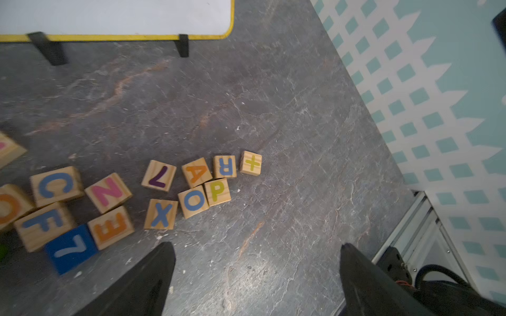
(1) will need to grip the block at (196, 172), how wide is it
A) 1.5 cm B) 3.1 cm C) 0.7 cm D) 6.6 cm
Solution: B
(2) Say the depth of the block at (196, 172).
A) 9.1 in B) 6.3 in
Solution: A
